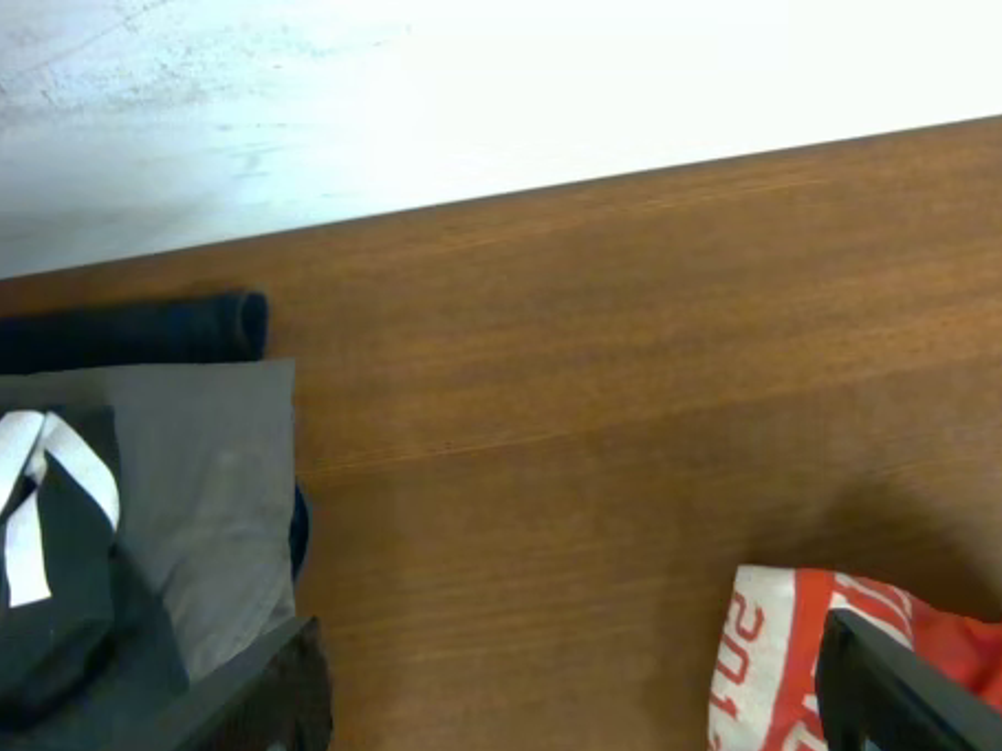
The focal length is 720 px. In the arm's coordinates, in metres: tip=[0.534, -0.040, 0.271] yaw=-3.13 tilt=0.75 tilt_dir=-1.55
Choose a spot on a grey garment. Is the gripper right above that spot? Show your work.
Grey garment: pixel (203, 415)
Going straight down, the gripper lands at: (579, 623)
Gap right in the picture ≈ -0.167 m
Gap up in the picture ≈ 0.086 m
Picture right, in the arm's axes = (cos(yaw), sin(yaw)) = (cos(-3.13), sin(-3.13)) = (-1.000, -0.012)
Picture up, in the arm's axes = (-sin(yaw), cos(yaw)) = (0.012, -1.000)
Move = gap right · picture right + gap up · picture up = -0.167 · (-1.000, -0.012) + 0.086 · (0.012, -1.000) = (0.168, -0.084) m
Goal = tip + move = (0.534, -0.040) + (0.168, -0.084) = (0.702, -0.124) m
Length of the move = √(0.168² + (-0.084)²) = 0.188 m
Lined up (within 0.02 m)? 0.188 ≥ 0.02, so no
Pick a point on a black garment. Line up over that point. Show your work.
Black garment: pixel (7, 690)
Going straight down, the gripper lands at: (579, 623)
Gap right in the picture ≈ -0.210 m
Gap up in the picture ≈ -0.027 m
Picture right, in the arm's axes = (cos(yaw), sin(yaw)) = (cos(-3.13), sin(-3.13)) = (-1.000, -0.012)
Picture up, in the arm's axes = (-sin(yaw), cos(yaw)) = (0.012, -1.000)
Move = gap right · picture right + gap up · picture up = -0.210 · (-1.000, -0.012) + (-0.027) · (0.012, -1.000) = (0.210, 0.030) m
Goal = tip + move = (0.534, -0.040) + (0.210, 0.030) = (0.744, -0.010) m
Length of the move = √(0.210² + 0.030²) = 0.212 m
Lined up to begin with (within 0.02 m)? 0.212 ≥ 0.02, so no
